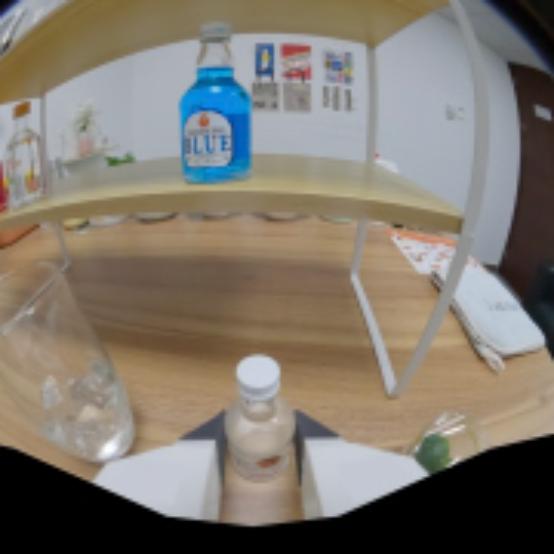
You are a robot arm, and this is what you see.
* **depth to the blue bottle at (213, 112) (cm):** 11
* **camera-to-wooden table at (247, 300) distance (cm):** 31
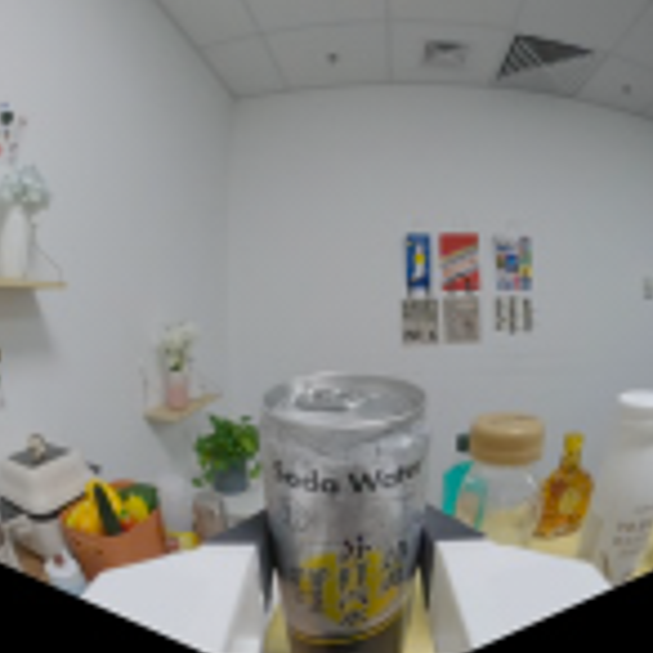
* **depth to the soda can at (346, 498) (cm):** 9
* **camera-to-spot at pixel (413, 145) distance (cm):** 191
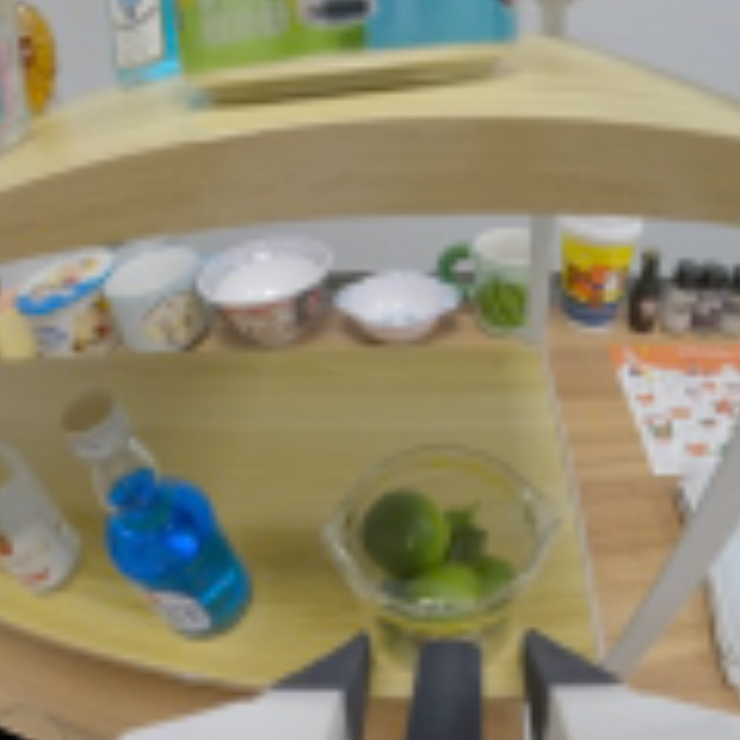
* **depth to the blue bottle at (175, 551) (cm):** 15
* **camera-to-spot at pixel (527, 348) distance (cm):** 30
